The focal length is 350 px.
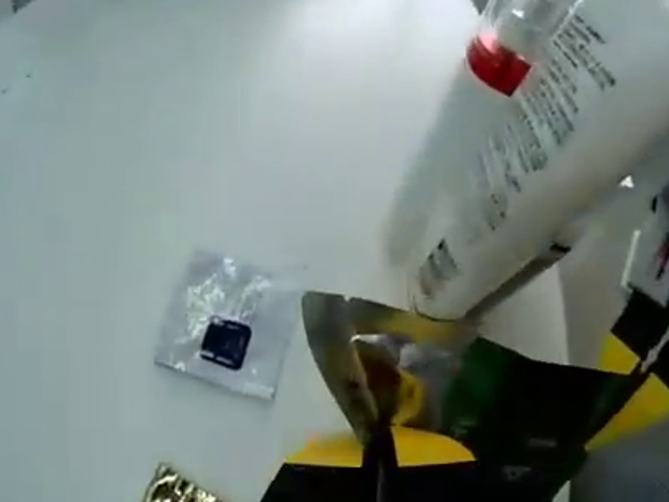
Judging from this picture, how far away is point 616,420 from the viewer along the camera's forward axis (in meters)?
0.09

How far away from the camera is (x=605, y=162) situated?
0.198 ft

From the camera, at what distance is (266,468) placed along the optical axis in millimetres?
131

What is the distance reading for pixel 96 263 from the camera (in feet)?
0.55

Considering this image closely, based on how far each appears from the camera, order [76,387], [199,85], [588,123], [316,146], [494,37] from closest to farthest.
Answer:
[588,123], [494,37], [76,387], [316,146], [199,85]

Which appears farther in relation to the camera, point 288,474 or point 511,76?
point 511,76

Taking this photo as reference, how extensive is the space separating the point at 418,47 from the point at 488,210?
380mm

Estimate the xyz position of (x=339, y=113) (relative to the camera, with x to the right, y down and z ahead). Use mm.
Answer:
(2, -112, 268)

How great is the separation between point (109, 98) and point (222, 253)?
0.21m

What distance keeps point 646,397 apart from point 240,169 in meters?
0.25

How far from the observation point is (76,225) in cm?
17.8

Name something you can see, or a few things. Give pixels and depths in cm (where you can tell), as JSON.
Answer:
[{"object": "tall white tube", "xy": [565, 154], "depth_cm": 6.7}, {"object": "blue square", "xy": [227, 344], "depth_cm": 15.9}, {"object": "white table", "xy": [70, 154]}]

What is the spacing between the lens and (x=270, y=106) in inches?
10.20

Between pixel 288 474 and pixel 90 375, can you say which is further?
pixel 90 375

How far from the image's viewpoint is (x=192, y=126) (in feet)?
0.77

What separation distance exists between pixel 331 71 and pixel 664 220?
0.965ft

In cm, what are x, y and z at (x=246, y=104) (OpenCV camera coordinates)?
(-7.1, -11.7, 25.7)

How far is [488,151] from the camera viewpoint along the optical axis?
0.331 ft
